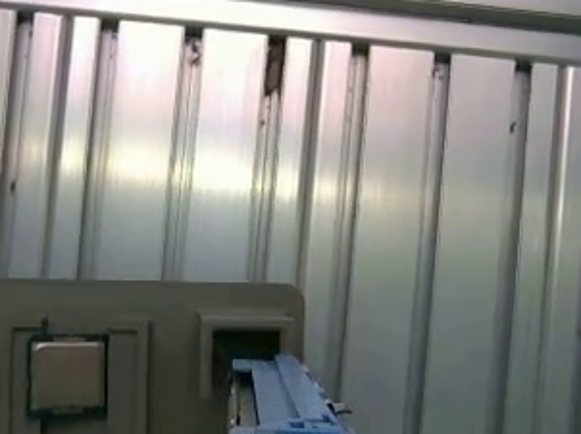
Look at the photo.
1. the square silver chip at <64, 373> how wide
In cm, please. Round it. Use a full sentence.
A gripper closing on the square silver chip at <64, 373> needs an opening of about 3cm.
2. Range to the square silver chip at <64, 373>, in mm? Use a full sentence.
From the lens, the square silver chip at <64, 373> is about 340mm away.
